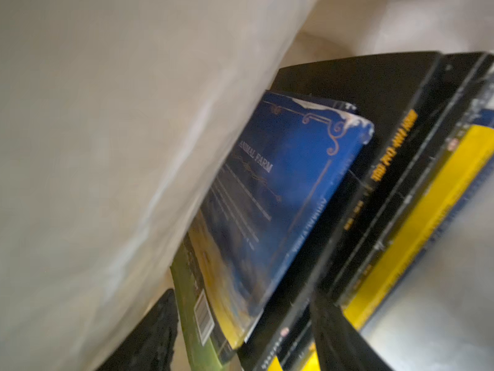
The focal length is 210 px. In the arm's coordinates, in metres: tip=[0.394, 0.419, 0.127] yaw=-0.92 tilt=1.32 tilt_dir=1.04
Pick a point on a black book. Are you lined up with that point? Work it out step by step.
Black book: at (380, 154)
Going straight down, the gripper lands at: (304, 309)
Offset right in the image ~ 0.066 m
Offset up in the image ~ 0.057 m
Image right, in the arm's axes = (cos(yaw), sin(yaw)) = (cos(-0.92), sin(-0.92)) = (0.606, -0.796)
Image up, in the arm's axes = (-sin(yaw), cos(yaw)) = (0.796, 0.606)
Move = offset right * image right + offset up * image up = 0.066 * (0.606, -0.796) + 0.057 * (0.796, 0.606) = (0.085, -0.018) m
New position = tip + move = (0.394, 0.419) + (0.085, -0.018) = (0.479, 0.401) m
Length of the move = sqrt(0.085**2 + (-0.018)**2) = 0.087 m
Lined up (within 0.02 m)? 0.087 >= 0.02, so no
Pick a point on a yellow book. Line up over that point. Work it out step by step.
Yellow book: at (431, 218)
Going straight down, the gripper lands at: (304, 309)
Offset right in the image ~ 0.065 m
Offset up in the image ~ 0.035 m
Image right, in the arm's axes = (cos(yaw), sin(yaw)) = (cos(-0.92), sin(-0.92)) = (0.606, -0.796)
Image up, in the arm's axes = (-sin(yaw), cos(yaw)) = (0.796, 0.606)
Move = offset right * image right + offset up * image up = 0.065 * (0.606, -0.796) + 0.035 * (0.796, 0.606) = (0.067, -0.031) m
New position = tip + move = (0.394, 0.419) + (0.067, -0.031) = (0.461, 0.388) m
Length of the move = sqrt(0.067**2 + (-0.031)**2) = 0.074 m
Lined up before moving (within 0.02 m)? 0.074 >= 0.02, so no
